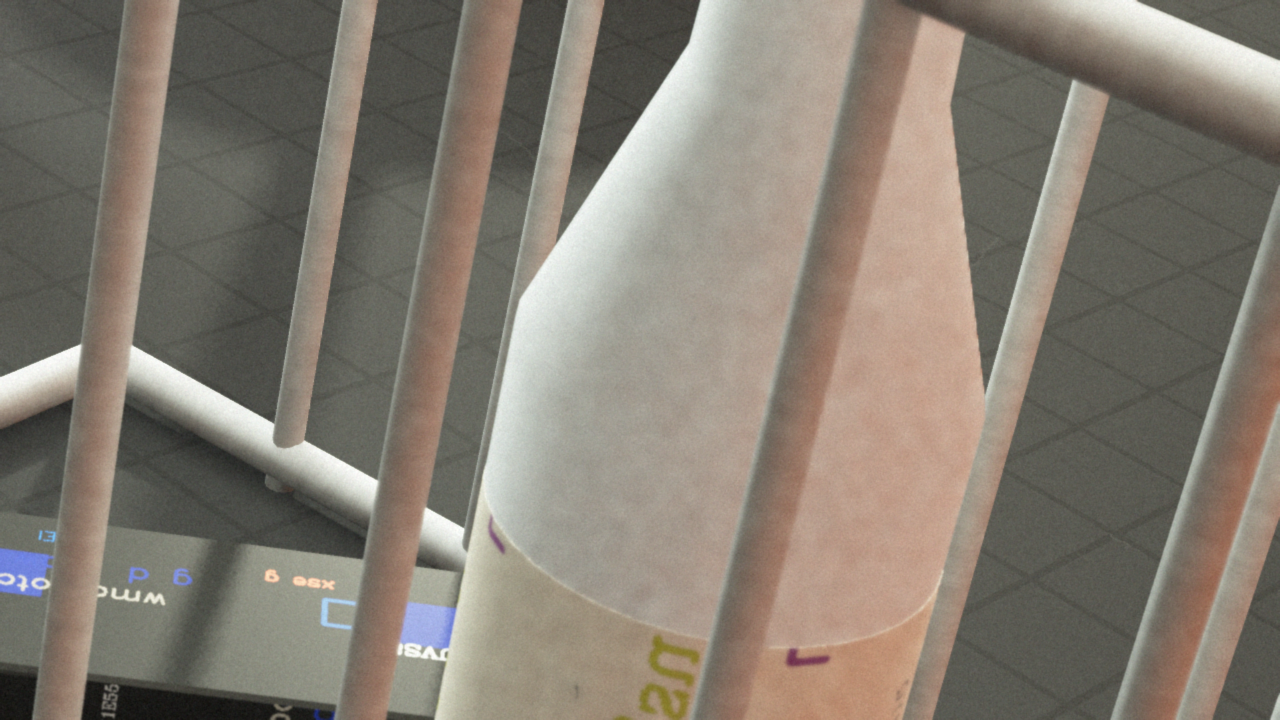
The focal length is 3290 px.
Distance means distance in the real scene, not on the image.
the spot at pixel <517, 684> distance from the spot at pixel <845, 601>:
4 centimetres
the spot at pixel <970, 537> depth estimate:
54 centimetres
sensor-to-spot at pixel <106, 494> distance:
41 centimetres
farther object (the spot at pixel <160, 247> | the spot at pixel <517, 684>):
the spot at pixel <160, 247>
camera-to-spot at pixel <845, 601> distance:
40 centimetres
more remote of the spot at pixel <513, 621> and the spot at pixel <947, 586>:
the spot at pixel <947, 586>
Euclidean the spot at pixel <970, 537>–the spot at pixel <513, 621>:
15 centimetres
